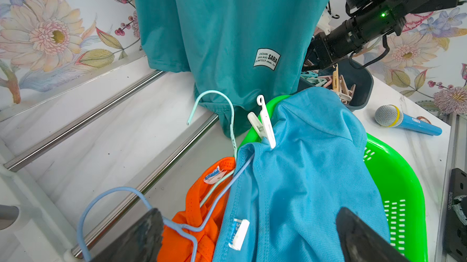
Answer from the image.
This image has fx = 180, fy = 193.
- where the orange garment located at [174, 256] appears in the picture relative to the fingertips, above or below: below
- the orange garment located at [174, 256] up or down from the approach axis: down
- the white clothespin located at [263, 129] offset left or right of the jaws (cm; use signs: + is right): 1.9
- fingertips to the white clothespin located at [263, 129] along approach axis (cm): 15.3
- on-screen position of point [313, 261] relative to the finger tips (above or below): below
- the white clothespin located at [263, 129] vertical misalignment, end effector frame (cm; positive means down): 3.7
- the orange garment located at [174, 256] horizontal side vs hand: left
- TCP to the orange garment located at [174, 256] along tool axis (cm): 2.8
